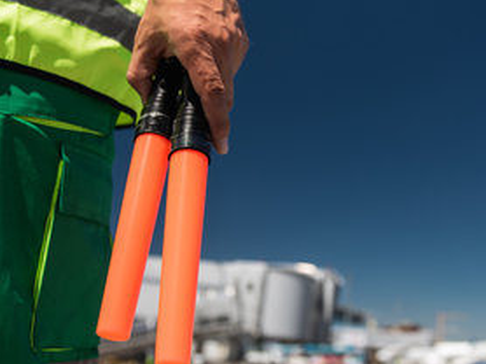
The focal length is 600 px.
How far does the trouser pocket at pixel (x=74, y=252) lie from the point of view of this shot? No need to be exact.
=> Approximately 614 mm.
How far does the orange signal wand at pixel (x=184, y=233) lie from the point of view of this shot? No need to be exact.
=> Approximately 487 mm.
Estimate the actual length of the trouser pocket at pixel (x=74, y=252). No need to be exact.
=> Approximately 206 mm.
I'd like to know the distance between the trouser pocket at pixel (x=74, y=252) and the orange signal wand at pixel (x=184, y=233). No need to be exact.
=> Approximately 182 mm.
